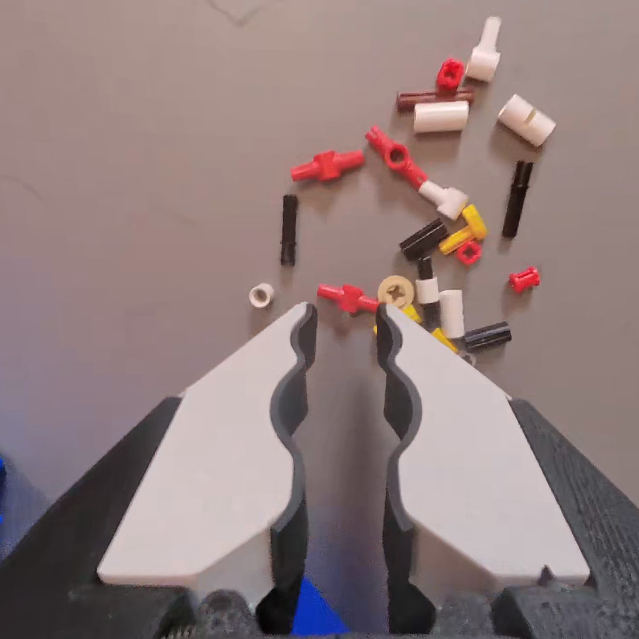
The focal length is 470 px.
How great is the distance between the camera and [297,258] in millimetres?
172

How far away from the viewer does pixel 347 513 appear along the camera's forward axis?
19.0 centimetres

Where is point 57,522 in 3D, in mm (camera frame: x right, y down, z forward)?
(-38, 31, 71)

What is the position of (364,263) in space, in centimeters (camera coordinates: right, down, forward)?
(1.8, -1.8, 16.9)

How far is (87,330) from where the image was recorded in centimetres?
18.7

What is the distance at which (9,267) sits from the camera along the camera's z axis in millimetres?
186

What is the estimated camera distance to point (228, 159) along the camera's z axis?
168 mm

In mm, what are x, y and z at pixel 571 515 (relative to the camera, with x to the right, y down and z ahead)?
(39, 31, 67)

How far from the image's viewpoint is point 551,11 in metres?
0.146

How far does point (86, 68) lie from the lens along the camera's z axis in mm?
167

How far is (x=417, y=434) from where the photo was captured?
8.4cm

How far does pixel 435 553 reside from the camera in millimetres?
65
